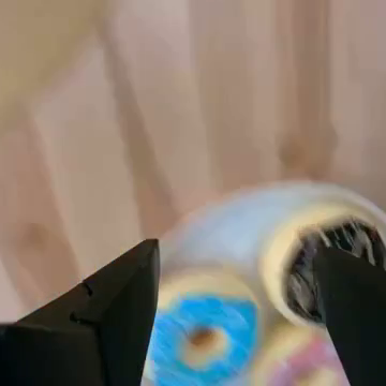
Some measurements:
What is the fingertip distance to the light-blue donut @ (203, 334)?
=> Around 11.7cm.
